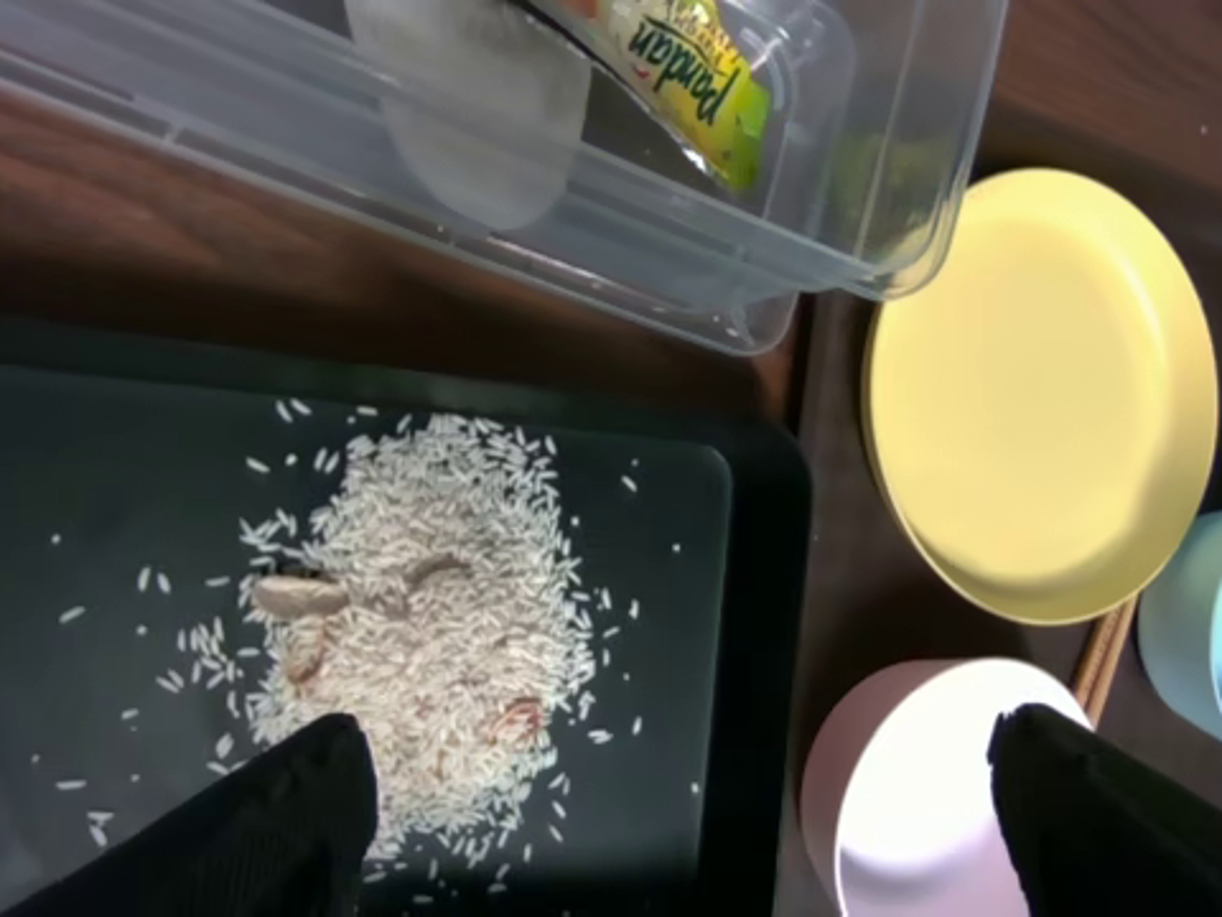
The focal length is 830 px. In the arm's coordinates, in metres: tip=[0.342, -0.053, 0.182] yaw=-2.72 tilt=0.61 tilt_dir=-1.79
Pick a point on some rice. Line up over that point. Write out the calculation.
Rice: at (428, 635)
Going straight down, the gripper lands at: (454, 577)
Gap right in the image ~ -0.007 m
Gap up in the image ~ -0.018 m
Image right, in the arm's axes = (cos(yaw), sin(yaw)) = (cos(-2.72), sin(-2.72)) = (-0.912, -0.409)
Image up, in the arm's axes = (-sin(yaw), cos(yaw)) = (0.409, -0.912)
Move = gap right * image right + gap up * image up = -0.007 * (-0.912, -0.409) + (-0.018) * (0.409, -0.912) = (-0.001, 0.019) m
New position = tip + move = (0.342, -0.053) + (-0.001, 0.019) = (0.341, -0.034) m
Distance to move = sqrt((-0.001)**2 + 0.019**2) = 0.019 m
Already lined up (within 0.02 m)? 0.019 < 0.02, so yes
